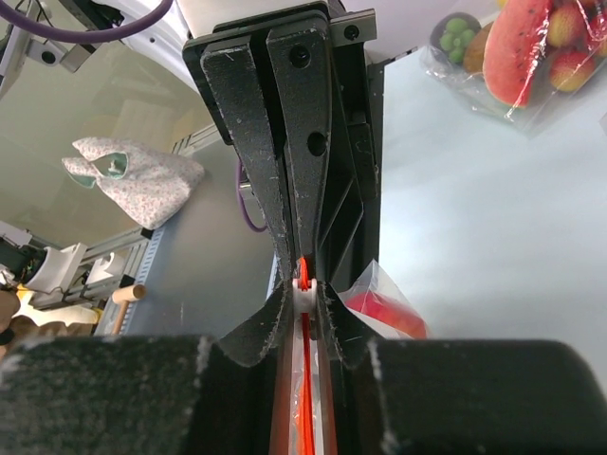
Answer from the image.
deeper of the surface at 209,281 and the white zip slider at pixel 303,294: surface at 209,281
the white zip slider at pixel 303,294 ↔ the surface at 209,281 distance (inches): 20
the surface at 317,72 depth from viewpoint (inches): 6
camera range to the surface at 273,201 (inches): 6
